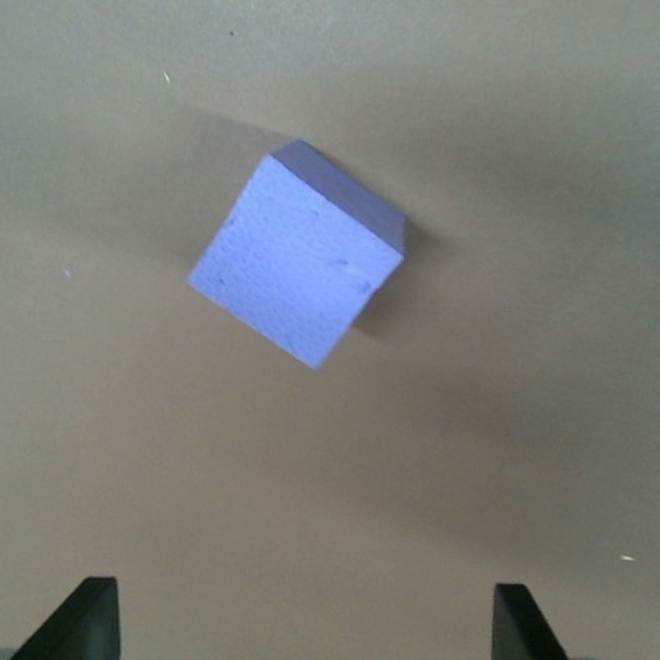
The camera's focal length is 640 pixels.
- In the wrist cam, what up/down offset separates the end effector's pointing axis from the purple-blue block? Answer in a sentence.
- Move 102 millimeters up.
- State the lateral offset of the purple-blue block with respect to the gripper tips. Tell me briefly.
- Should be 6 millimeters to the left.
- From the fingertips, how far forward (along the gripper axis) is the purple-blue block? Tell me briefly.
- Roughly 78 millimeters.
